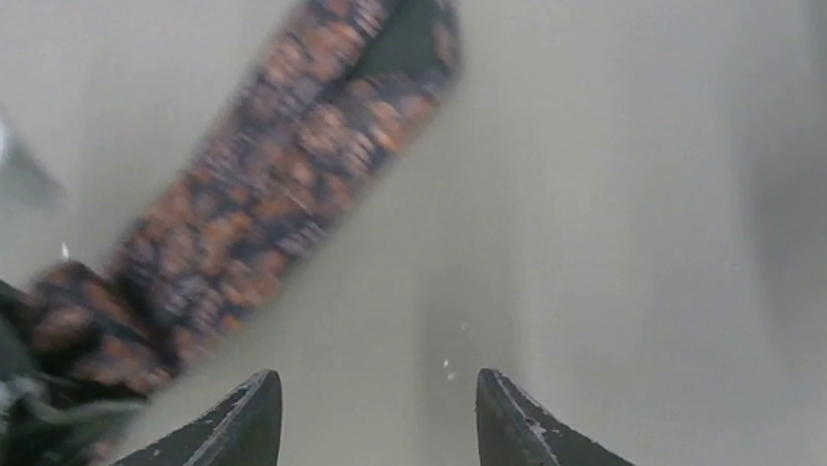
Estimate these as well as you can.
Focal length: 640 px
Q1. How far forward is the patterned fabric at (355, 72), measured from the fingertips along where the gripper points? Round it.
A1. About 15 cm

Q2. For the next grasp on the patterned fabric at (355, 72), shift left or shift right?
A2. Left

